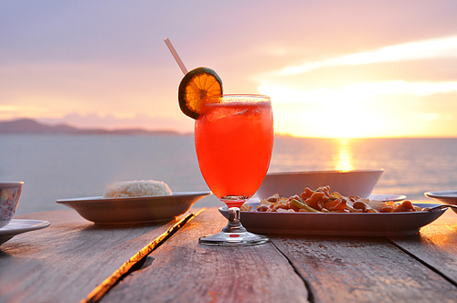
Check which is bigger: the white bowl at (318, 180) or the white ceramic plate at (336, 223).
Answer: The white ceramic plate.
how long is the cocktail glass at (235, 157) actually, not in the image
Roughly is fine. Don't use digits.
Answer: Seventeen centimetres.
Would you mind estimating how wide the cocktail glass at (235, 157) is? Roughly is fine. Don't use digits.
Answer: Eight centimetres.
